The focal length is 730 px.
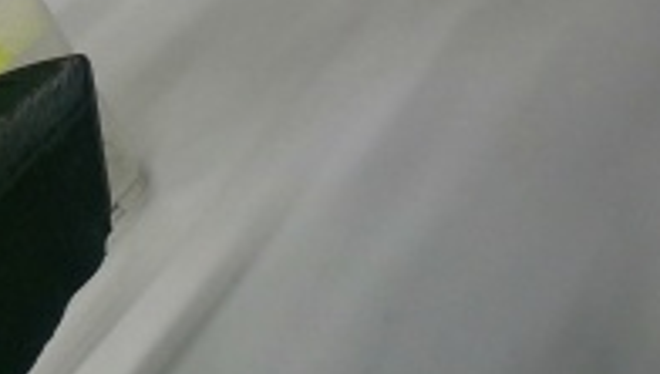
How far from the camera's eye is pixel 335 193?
7.42 inches

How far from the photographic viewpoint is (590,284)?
158 millimetres

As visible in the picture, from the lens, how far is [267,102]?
21.4cm

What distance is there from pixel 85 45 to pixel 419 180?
13.2 centimetres

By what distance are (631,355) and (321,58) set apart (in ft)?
0.399

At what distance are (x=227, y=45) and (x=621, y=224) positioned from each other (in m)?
0.133

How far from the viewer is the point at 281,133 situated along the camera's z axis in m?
0.205

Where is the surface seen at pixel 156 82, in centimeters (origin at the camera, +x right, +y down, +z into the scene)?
(-5.4, -3.3, 23.0)

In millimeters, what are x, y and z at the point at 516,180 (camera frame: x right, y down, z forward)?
(46, -2, 179)

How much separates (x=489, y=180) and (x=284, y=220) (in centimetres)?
5.2

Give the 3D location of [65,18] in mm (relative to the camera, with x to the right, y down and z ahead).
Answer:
(-95, -61, 262)

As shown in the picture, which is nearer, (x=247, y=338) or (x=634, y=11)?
(x=247, y=338)

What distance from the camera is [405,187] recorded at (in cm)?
18.5

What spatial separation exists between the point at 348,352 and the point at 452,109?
2.87 inches

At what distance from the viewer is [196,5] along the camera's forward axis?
0.824 feet

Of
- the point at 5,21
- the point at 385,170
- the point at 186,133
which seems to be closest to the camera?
the point at 5,21

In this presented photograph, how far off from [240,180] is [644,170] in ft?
0.338

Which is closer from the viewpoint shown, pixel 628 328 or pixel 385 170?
pixel 628 328

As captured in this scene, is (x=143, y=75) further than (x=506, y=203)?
Yes

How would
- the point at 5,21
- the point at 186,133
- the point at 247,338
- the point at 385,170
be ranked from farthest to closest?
the point at 186,133
the point at 385,170
the point at 247,338
the point at 5,21

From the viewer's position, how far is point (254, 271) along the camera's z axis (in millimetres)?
180

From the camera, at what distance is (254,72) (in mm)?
224

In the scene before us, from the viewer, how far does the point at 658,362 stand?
0.145 m
